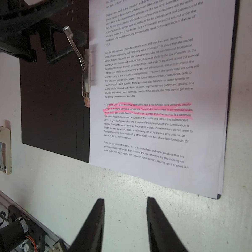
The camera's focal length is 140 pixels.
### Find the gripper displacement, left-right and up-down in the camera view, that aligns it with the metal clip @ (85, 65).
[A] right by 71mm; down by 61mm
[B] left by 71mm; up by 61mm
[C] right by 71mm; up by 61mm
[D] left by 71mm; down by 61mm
B

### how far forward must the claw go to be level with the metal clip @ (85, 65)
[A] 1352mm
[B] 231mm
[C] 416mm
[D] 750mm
B

